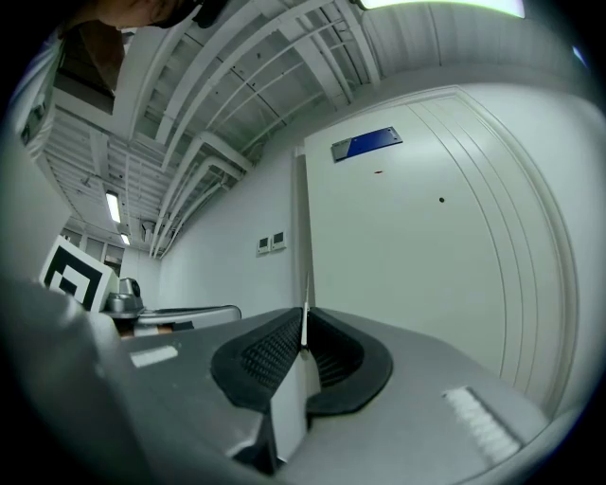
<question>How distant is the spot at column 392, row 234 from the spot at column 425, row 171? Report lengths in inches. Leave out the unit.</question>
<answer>9.8</answer>
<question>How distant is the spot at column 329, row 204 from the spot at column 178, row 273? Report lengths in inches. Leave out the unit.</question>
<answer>95.8</answer>
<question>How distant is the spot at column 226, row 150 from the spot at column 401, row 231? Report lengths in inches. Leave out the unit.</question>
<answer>46.7</answer>
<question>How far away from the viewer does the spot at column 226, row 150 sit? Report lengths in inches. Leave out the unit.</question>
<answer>34.4</answer>
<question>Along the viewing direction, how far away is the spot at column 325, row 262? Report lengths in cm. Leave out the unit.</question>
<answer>43.5</answer>
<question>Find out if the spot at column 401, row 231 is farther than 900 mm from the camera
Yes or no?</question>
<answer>No.</answer>
